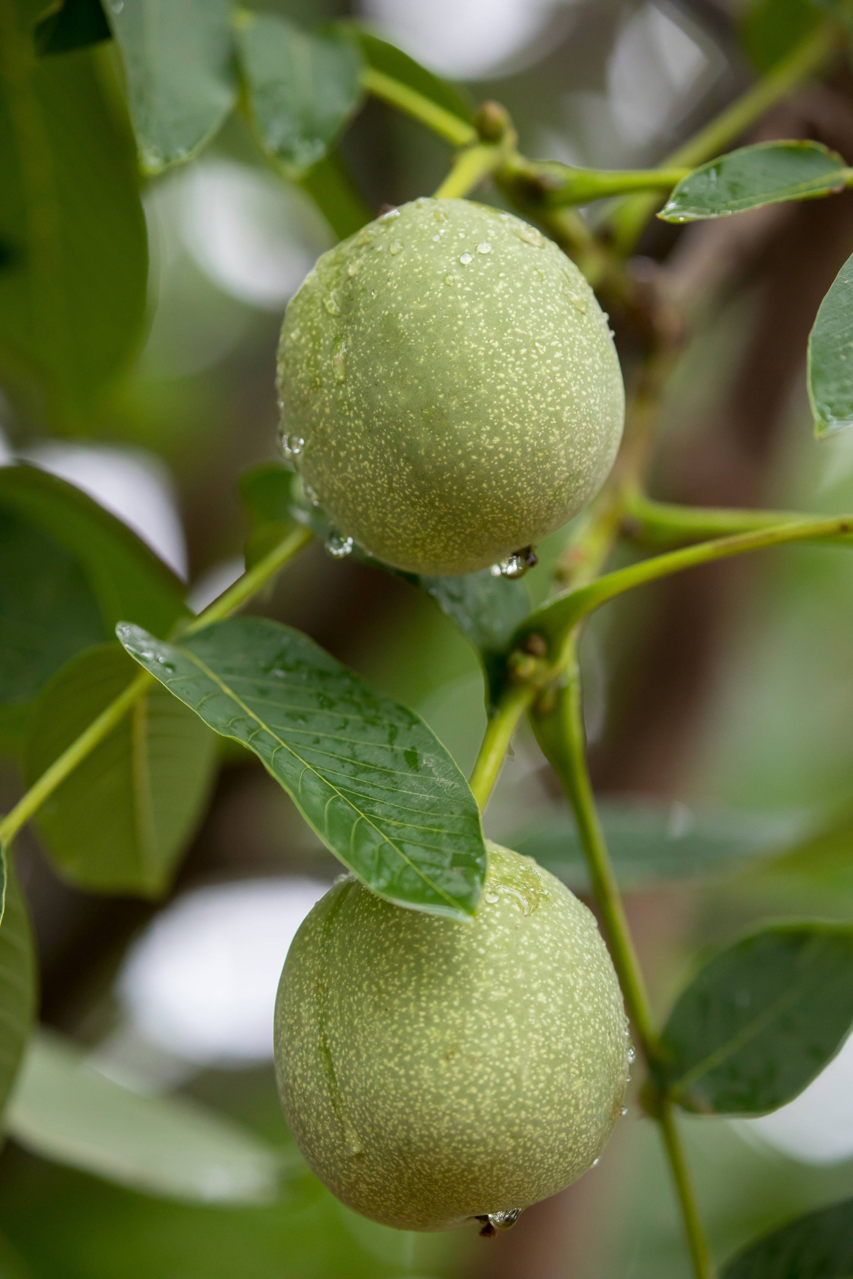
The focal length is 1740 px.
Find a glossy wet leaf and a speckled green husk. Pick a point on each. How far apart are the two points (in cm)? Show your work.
Glossy wet leaf: pixel (334, 756), depth: about 22.0 cm
Speckled green husk: pixel (451, 1046), depth: about 20.5 cm
Difference across the image: about 3.6 cm
Depth difference = 22.0 - 20.5 = 1.5 cm
Distance = sqrt(difference across the image^2 + depth difference^2) = sqrt(3.6^2 + 1.5^2) = 3.9 cm
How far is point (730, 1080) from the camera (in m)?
0.261
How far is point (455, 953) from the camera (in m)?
0.210
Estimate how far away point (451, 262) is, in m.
0.220
